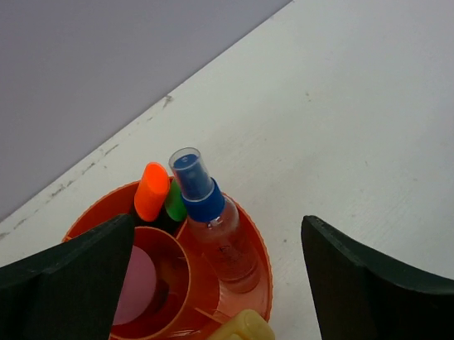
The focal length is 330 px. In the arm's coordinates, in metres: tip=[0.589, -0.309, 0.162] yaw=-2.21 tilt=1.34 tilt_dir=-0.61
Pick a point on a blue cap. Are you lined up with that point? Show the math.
Blue cap: at (205, 204)
Spot straight below the gripper: (231, 248)
Offset right in the image ~ -0.010 m
Offset up in the image ~ 0.016 m
Image right, in the arm's axes = (cos(yaw), sin(yaw)) = (cos(-2.21), sin(-2.21)) = (-0.597, -0.803)
Image up, in the arm's axes = (-sin(yaw), cos(yaw)) = (0.803, -0.597)
Move = offset right * image right + offset up * image up = -0.010 * (-0.597, -0.803) + 0.016 * (0.803, -0.597) = (0.019, -0.002) m
New position = tip + move = (0.589, -0.309) + (0.019, -0.002) = (0.608, -0.311) m
Length of the move = sqrt(0.019**2 + (-0.002)**2) = 0.019 m
Lined up (within 0.02 m)? 0.019 < 0.02, so yes
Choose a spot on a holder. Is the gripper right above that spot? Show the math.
Holder: at (265, 269)
Spot straight below the gripper: (231, 248)
Offset right in the image ~ 0.018 m
Offset up in the image ~ -0.008 m
Image right, in the arm's axes = (cos(yaw), sin(yaw)) = (cos(-2.21), sin(-2.21)) = (-0.597, -0.803)
Image up, in the arm's axes = (-sin(yaw), cos(yaw)) = (0.803, -0.597)
Move = offset right * image right + offset up * image up = 0.018 * (-0.597, -0.803) + (-0.008) * (0.803, -0.597) = (-0.017, -0.010) m
New position = tip + move = (0.589, -0.309) + (-0.017, -0.010) = (0.572, -0.319) m
Length of the move = sqrt((-0.017)**2 + (-0.010)**2) = 0.01972 m
Lined up (within 0.02 m)? 0.01972 < 0.02, so yes
